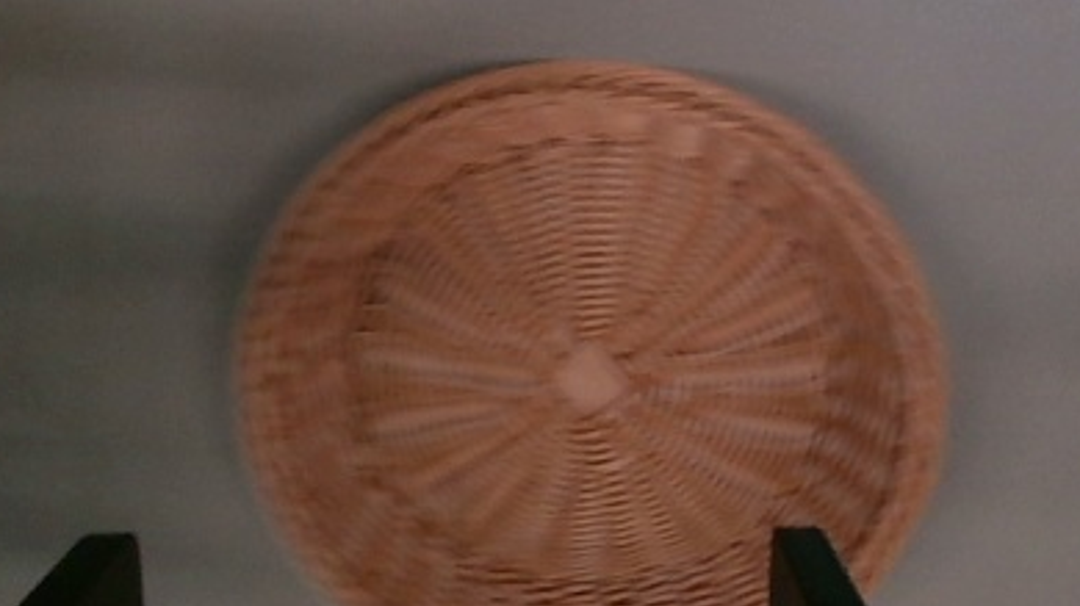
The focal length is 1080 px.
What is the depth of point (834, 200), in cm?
42.2
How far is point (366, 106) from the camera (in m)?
0.474
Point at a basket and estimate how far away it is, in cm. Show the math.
Pixel: (580, 327)
Edge pixels: (324, 585), (851, 176)
Apparent span = √((851 - 324)² + (585 - 176)²) = 667 px
Actual span ≈ 28.9 cm
Distance from the camera = focal length × actual span / apparent span = 1080 × 28.9 / 667 = 46.8 cm
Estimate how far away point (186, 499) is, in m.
0.532
